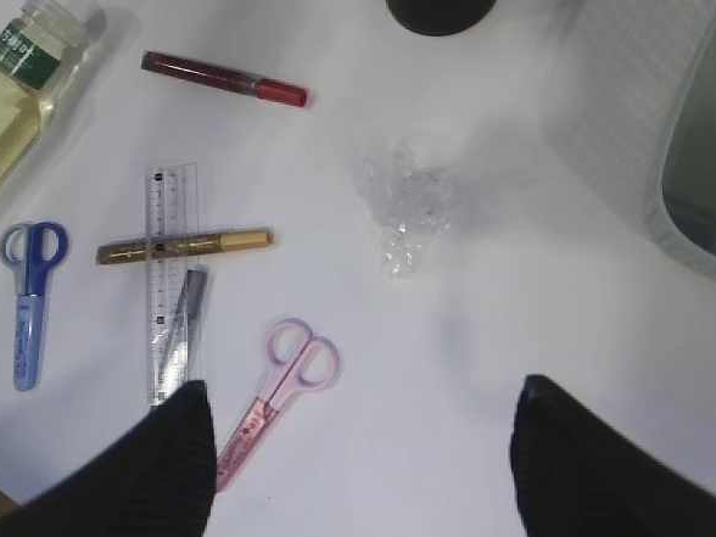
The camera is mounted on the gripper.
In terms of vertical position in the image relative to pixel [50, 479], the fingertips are further up.
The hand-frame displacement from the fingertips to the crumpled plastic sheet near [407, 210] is 4 cm right, 5 cm down and 27 cm forward.
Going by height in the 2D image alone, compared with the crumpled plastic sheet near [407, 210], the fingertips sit lower.
